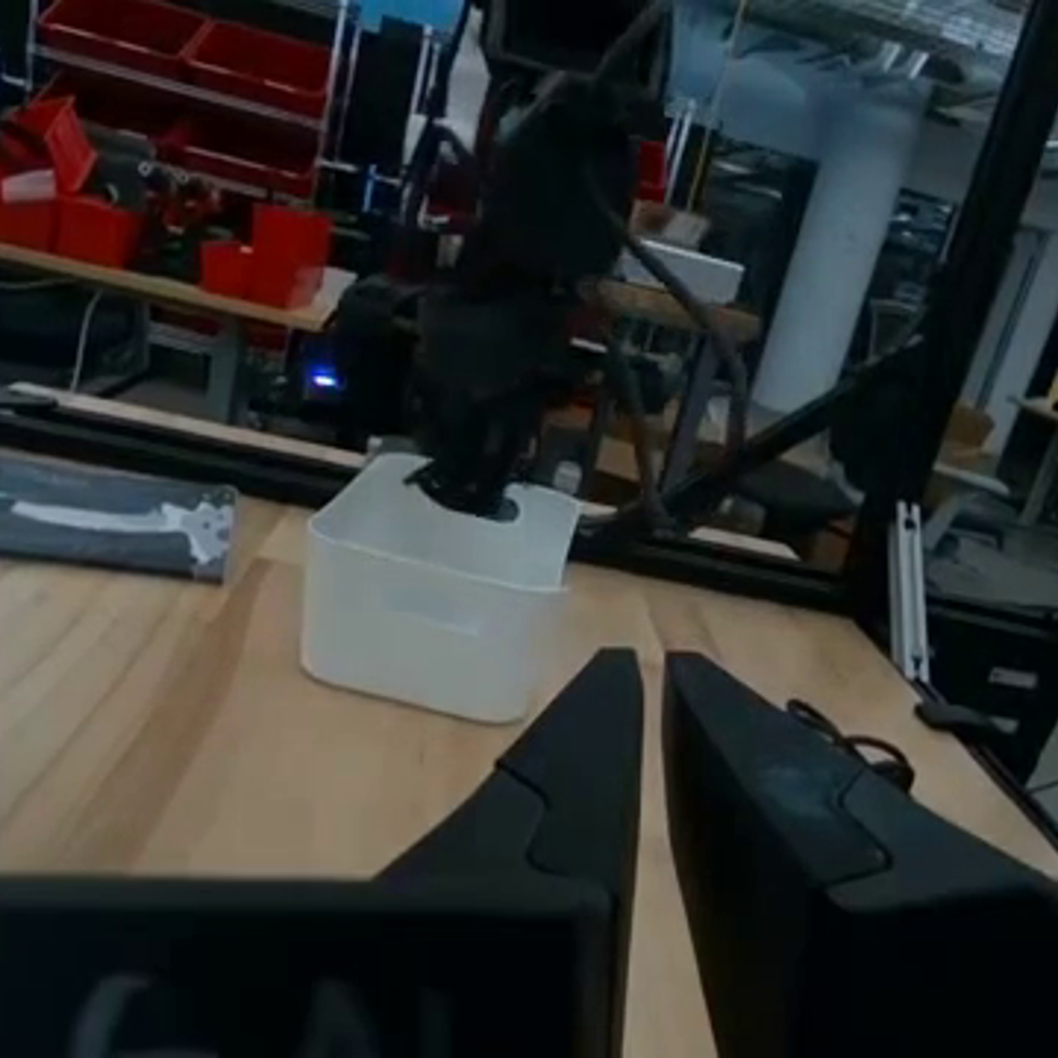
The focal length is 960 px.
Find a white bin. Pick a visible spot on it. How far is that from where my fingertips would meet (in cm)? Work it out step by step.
Where the fingertips would meet: pixel (665, 703), depth ≈ 11.0 cm
White bin: pixel (436, 583), depth ≈ 49.1 cm
Forward = object depth − fingertip depth = 49.1 − 11.0 = 38.1 cm
Right of the fingertips ≈ -8.2 cm
Down from the fingertips ≈ 0.5 cm
Straight-line distance = √(forward² + right² + down²) = √(38.1² + (-8.2)² + 0.5²) = 39.0 cm
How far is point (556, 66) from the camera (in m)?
0.42
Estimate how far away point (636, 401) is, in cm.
49.8
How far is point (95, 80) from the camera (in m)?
3.60
